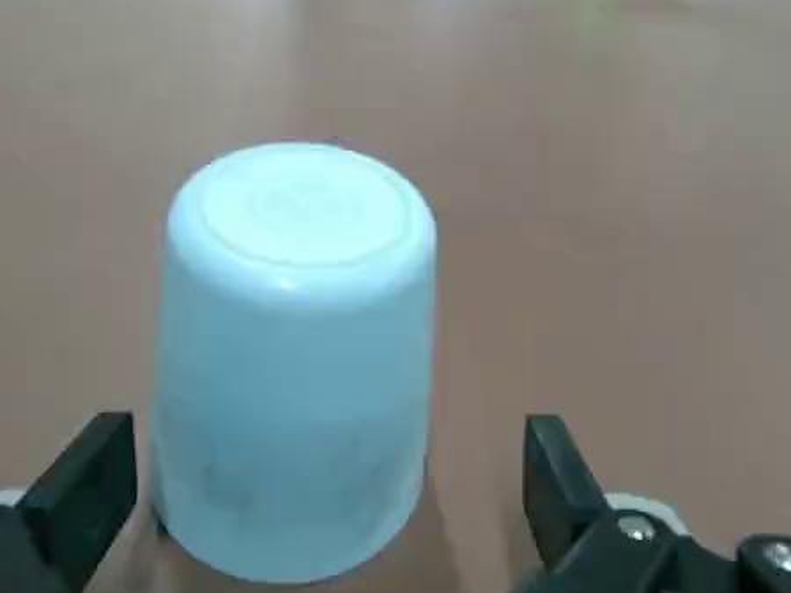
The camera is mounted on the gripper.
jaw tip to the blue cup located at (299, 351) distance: 3 cm
